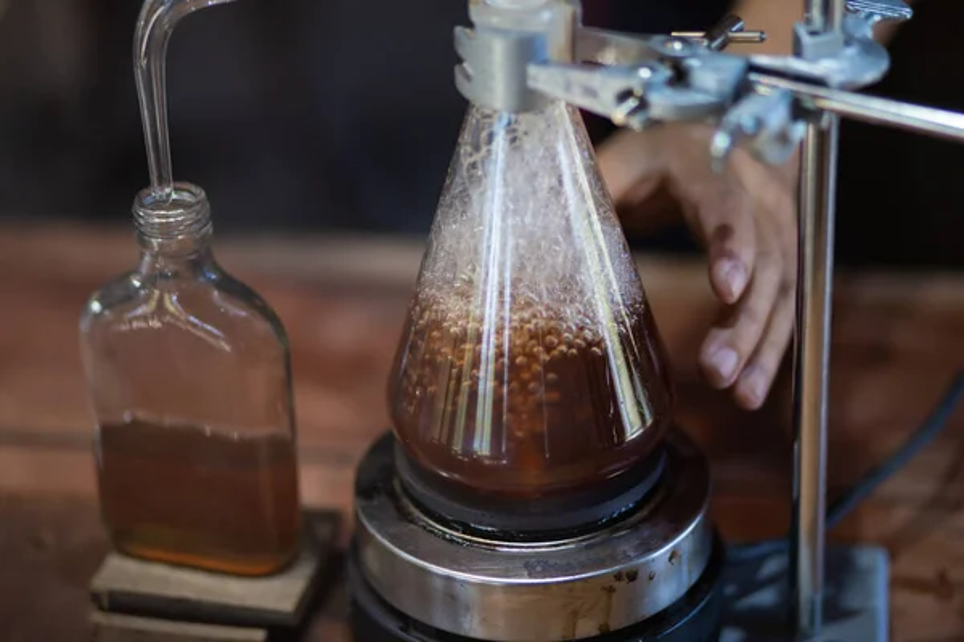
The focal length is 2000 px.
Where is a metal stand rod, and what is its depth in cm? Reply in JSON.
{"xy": [812, 365], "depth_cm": 75.6}
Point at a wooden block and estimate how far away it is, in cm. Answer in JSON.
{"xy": [219, 589], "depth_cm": 84.3}
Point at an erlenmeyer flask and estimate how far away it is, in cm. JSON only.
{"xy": [529, 321], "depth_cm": 73.1}
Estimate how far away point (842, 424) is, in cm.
95.2
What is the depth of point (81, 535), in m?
0.903
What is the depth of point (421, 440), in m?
0.753
